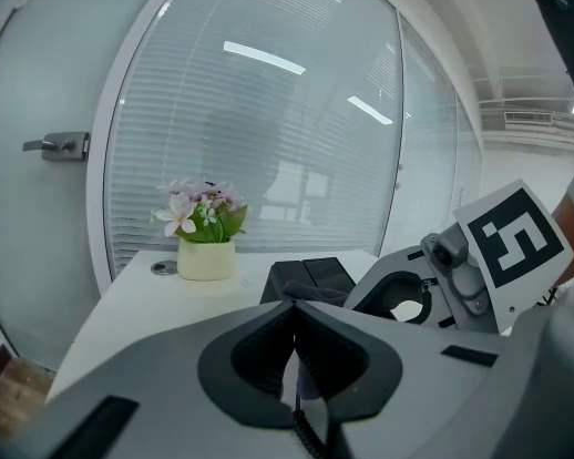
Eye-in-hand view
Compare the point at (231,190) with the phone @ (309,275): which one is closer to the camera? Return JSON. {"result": "phone @ (309,275)"}
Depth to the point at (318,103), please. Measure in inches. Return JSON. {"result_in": 18.2}
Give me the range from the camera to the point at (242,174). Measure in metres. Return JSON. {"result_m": 0.442}
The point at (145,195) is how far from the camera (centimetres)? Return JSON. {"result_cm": 35.0}
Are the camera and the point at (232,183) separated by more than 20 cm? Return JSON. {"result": true}
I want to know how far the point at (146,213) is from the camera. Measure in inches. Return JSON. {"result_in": 14.3}
